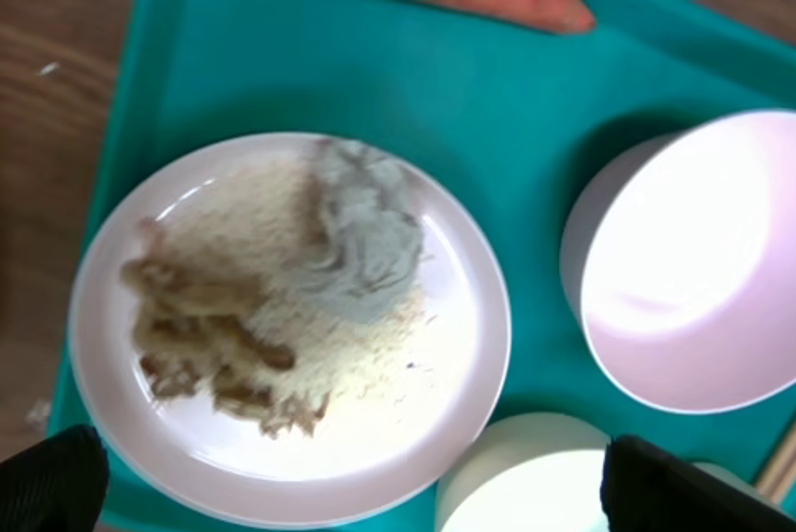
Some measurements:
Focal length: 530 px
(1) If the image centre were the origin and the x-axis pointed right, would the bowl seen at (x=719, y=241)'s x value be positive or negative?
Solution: positive
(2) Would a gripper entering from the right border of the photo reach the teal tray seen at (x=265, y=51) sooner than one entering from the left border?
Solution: no
